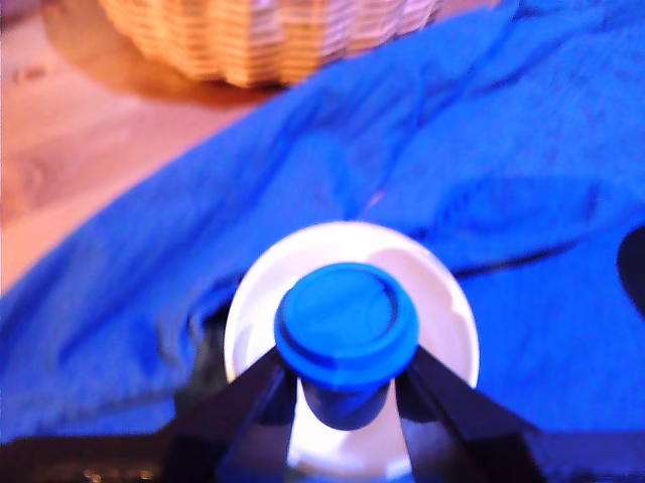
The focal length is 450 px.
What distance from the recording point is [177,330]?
7.16 inches

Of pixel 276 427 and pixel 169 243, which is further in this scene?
pixel 169 243

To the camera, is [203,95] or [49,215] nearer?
[49,215]

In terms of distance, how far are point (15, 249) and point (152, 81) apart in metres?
0.129

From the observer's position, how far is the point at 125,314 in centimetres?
20.5

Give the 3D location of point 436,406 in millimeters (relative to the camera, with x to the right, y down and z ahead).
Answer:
(21, 30, 86)

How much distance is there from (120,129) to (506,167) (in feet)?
0.732

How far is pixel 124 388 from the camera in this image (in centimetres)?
18.0

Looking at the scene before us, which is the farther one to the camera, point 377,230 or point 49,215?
point 49,215

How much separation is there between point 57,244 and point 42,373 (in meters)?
0.053

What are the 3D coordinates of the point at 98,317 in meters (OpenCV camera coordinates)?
(-0.098, 0.031, 0.198)

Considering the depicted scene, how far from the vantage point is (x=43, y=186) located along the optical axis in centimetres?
24.9

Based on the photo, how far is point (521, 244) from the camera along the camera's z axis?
0.226 meters

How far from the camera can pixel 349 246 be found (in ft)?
0.546

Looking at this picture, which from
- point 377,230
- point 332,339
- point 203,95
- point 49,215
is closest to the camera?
point 332,339

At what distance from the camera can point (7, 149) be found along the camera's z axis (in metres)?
0.258

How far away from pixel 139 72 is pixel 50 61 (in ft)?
0.184

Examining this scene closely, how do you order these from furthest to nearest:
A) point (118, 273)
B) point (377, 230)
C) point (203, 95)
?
1. point (203, 95)
2. point (118, 273)
3. point (377, 230)

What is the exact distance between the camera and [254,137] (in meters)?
0.226

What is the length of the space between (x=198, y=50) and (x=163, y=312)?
146 mm

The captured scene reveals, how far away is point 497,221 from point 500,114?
0.073m

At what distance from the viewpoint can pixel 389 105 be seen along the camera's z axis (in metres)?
0.258

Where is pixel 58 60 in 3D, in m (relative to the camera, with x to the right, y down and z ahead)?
(-0.169, -0.117, 0.290)
